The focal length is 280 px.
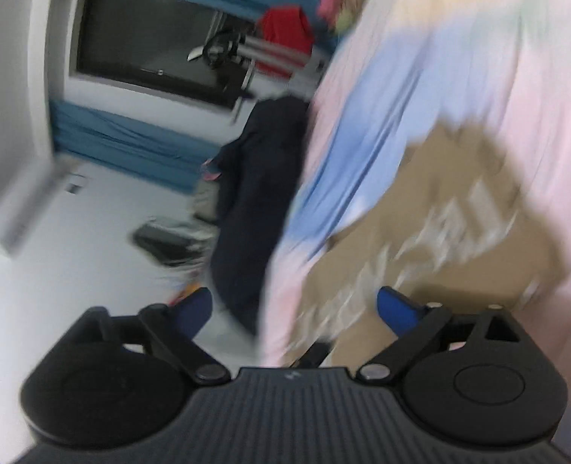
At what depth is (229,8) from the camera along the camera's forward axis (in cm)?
118.4

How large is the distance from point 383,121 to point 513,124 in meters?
0.198

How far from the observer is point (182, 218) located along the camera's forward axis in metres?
2.247

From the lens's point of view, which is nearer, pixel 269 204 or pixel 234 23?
pixel 269 204

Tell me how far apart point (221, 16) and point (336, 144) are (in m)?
1.733

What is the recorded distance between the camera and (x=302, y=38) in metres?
1.108

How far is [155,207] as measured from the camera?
7.186 feet

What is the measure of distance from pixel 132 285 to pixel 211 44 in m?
1.569

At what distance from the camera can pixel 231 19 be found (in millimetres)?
1440

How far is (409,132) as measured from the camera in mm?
272

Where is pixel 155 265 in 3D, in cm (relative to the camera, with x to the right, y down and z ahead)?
(-95.2, 24.3, 187.9)

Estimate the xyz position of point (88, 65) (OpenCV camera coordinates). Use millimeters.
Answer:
(-1661, -1361, 1578)

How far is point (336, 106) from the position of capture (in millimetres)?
510

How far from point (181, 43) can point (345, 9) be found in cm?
123.5

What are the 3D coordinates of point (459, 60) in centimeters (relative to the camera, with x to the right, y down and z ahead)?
(18.0, -17.8, 20.8)

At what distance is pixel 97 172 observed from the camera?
211.1 centimetres

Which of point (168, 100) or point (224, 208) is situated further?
point (168, 100)

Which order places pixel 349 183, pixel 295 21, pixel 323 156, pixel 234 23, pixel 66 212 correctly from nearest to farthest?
pixel 349 183 < pixel 323 156 < pixel 295 21 < pixel 234 23 < pixel 66 212

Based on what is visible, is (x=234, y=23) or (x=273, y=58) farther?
(x=234, y=23)

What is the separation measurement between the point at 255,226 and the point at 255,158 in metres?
0.150

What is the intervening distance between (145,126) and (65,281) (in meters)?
1.325

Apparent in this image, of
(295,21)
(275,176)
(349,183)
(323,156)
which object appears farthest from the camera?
(295,21)

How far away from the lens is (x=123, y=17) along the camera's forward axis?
133.5cm
